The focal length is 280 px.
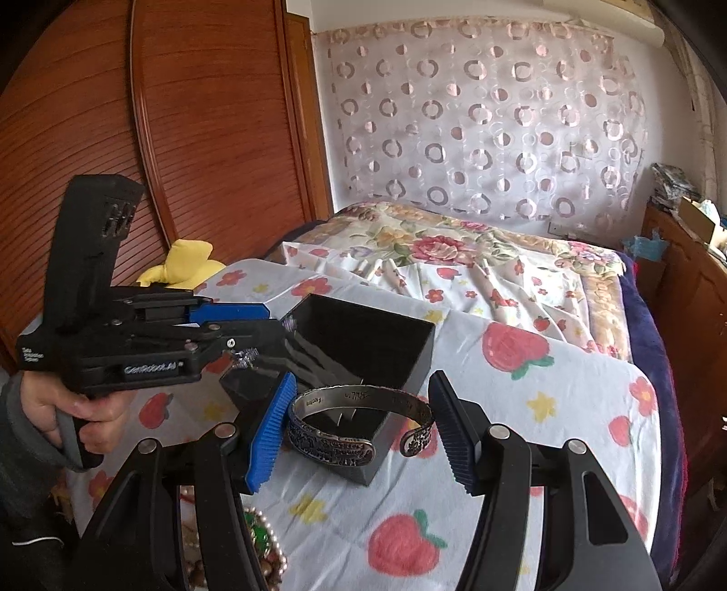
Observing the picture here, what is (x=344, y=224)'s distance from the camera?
1.204 m

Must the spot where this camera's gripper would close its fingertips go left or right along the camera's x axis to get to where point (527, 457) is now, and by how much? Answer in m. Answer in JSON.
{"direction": "right", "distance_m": 0.045}

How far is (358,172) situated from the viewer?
2051 mm

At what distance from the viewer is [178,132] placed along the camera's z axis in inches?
24.87

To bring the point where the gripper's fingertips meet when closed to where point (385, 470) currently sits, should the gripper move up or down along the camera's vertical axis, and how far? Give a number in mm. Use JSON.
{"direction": "down", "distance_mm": 84}

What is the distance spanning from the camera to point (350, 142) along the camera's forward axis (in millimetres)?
1922

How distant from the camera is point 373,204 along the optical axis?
1346mm

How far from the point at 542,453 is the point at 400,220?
1.240 meters

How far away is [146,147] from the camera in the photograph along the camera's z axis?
54.7 cm

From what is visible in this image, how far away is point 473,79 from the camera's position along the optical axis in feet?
4.055

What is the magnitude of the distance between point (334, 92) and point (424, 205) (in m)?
1.161

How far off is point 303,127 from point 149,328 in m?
1.319

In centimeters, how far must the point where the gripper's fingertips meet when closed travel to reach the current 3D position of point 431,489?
11.0

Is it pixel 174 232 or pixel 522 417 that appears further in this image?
pixel 174 232

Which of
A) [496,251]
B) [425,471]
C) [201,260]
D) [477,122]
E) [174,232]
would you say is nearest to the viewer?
[425,471]

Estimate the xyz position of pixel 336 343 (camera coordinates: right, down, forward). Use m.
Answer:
(-0.026, 0.036, 0.274)

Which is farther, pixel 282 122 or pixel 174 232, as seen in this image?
pixel 282 122

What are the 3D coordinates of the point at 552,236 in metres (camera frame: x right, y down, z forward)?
(1.332, -0.492, 1.589)

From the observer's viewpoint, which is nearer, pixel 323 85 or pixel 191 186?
pixel 191 186

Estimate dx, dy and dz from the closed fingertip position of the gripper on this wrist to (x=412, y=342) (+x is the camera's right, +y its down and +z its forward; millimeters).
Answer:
(40, -7, 96)

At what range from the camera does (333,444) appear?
3.37 inches

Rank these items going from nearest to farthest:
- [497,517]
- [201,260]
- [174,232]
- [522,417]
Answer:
[497,517] → [522,417] → [201,260] → [174,232]

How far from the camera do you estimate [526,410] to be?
0.654 feet

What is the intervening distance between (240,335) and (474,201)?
6.474ft

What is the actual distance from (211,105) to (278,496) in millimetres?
1107

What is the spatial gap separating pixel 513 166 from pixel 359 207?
43.27 inches

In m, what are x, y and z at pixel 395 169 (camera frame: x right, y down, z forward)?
(0.245, -1.022, 1.906)
